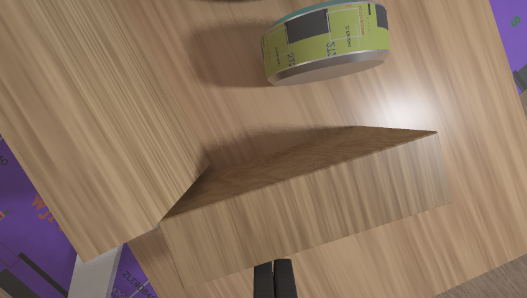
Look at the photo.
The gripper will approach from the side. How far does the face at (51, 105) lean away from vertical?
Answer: 90°
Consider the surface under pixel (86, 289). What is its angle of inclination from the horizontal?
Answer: 0°
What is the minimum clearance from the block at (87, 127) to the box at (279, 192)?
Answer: 0.5 cm
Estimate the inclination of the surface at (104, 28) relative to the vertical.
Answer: 0°
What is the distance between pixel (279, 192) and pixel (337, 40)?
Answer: 8.9 cm
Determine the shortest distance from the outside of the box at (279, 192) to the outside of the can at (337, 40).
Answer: 4.5 cm
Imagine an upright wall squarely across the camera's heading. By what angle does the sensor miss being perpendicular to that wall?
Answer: 8°
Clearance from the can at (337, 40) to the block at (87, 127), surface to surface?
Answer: 7.4 cm
